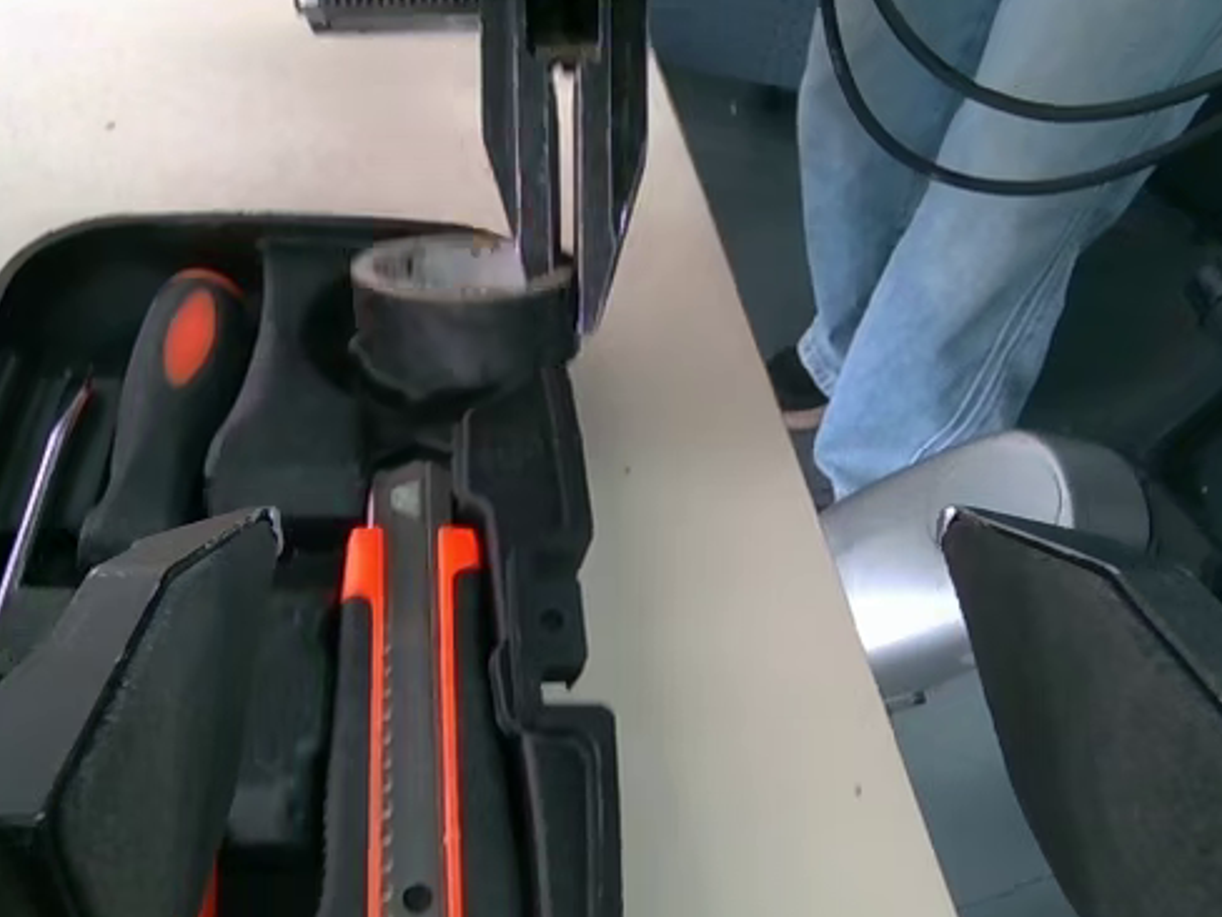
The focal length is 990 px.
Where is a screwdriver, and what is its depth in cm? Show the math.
Location: (191, 352)
Endpoints: (119, 407), (210, 437)
Span in the image = √((210 - 119)² + (437 - 407)²) = 96 px
Actual span ≈ 2.2 cm
Distance from the camera = focal length × actual span / span in the image = 990 × 2.2 / 96 = 22.7 cm
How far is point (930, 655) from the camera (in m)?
0.41
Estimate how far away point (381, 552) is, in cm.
20.9
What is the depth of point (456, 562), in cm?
20.9
